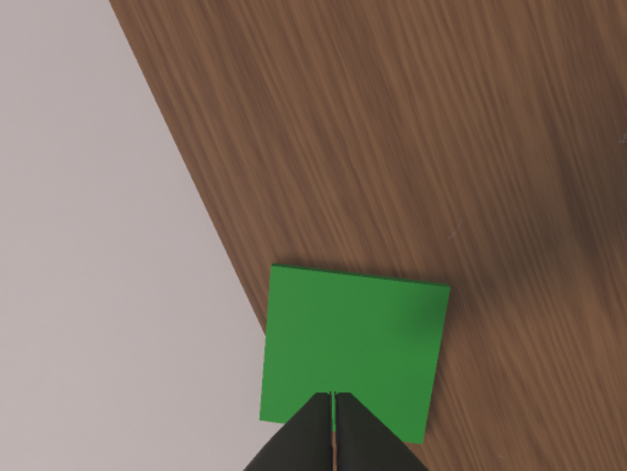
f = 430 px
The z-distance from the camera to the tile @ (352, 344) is 19 centimetres.
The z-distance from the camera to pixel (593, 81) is 16 centimetres.
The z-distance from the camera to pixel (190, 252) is 19 centimetres.
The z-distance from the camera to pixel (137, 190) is 19 centimetres.
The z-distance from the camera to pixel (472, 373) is 19 centimetres.
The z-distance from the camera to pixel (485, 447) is 20 centimetres.
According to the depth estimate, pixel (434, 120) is 17 centimetres from the camera.
